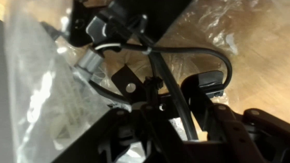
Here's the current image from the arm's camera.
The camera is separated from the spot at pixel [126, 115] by 0.116 m.
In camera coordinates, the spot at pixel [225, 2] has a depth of 0.124 m.
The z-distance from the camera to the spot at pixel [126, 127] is 0.114 m.
